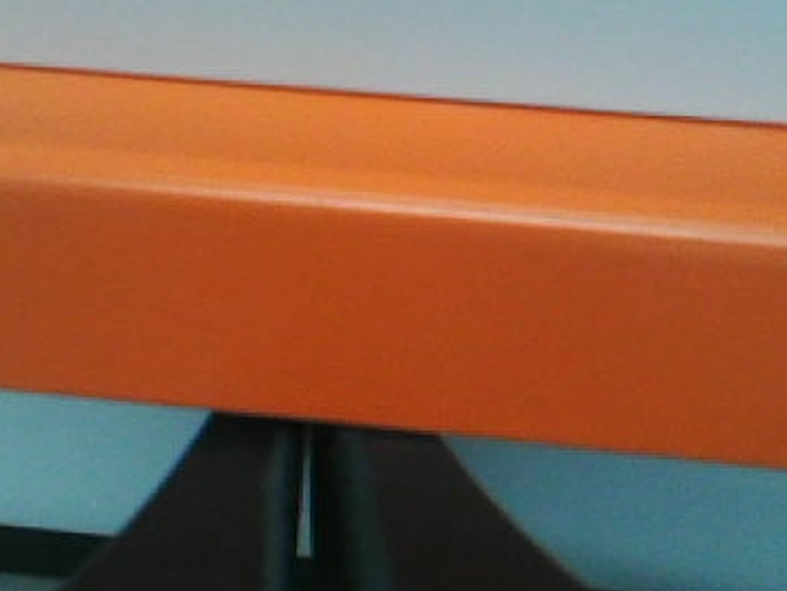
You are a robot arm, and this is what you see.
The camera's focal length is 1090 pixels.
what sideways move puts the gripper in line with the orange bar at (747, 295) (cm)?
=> Right 3.4 centimetres
